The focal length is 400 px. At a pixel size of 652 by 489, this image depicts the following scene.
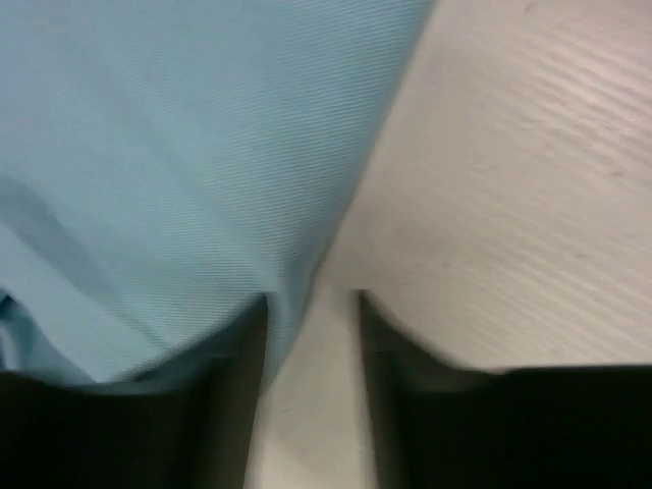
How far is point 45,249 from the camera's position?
0.202 meters

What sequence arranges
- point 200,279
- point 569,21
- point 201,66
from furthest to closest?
point 200,279, point 201,66, point 569,21

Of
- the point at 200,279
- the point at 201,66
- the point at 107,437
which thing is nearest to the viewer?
the point at 107,437

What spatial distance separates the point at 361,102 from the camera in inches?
5.55

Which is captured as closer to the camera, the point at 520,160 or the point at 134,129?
the point at 520,160

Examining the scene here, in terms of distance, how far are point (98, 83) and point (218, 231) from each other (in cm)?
8.6

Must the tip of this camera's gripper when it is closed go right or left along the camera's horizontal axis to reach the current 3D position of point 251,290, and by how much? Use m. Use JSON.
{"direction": "left", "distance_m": 0.028}

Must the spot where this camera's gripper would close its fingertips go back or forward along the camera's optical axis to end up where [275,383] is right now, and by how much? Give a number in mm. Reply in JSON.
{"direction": "forward", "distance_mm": 44}

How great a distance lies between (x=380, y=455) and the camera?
88 mm

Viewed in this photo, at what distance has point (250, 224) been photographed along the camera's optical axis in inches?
6.31

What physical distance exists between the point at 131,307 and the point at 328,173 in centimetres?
11.8

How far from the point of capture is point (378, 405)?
8.9 centimetres

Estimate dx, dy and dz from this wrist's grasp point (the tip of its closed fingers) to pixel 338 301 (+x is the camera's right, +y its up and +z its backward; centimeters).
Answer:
(1.0, -0.4, -2.6)

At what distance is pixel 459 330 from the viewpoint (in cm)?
15.7

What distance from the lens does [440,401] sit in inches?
1.68

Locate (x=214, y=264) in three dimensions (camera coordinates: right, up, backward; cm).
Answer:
(-4.9, -0.7, -17.4)

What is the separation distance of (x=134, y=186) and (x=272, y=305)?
0.083 meters

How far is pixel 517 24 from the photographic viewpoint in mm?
136

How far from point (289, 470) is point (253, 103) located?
0.560 ft

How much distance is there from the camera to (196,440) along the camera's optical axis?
6.6 cm

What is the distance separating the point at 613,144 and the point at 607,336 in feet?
0.215

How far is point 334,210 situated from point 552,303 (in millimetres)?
87

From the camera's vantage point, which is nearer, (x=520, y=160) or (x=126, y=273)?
(x=520, y=160)

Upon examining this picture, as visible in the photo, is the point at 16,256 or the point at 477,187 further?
the point at 16,256

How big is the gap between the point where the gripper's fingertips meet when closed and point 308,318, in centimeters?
3.5

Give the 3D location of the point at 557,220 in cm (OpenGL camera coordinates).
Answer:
(8.0, 0.9, -13.9)

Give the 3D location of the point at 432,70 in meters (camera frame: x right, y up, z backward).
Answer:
(0.038, 0.065, -0.148)
